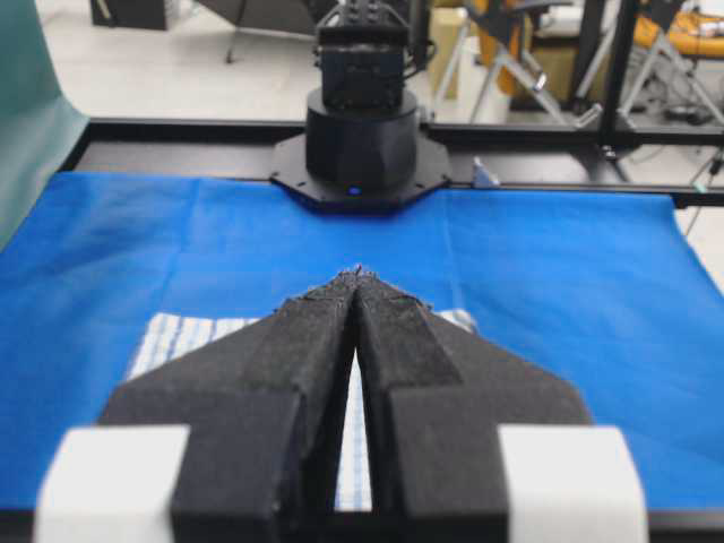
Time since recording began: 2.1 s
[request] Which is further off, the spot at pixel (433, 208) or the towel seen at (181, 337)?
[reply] the spot at pixel (433, 208)
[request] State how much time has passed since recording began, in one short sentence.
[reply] 2.1 seconds have passed since recording began.
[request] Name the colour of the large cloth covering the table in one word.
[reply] Blue
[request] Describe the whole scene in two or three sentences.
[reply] A black gripper with white patches points over a table covered by a smooth cloth, with a striped or checked piece of fabric lying partly hidden beneath the gripper. At the far edge of the table stands a dark, round mechanical base on a flat plate. Behind it, stands with angled legs and other equipment are visible on a pale floor.
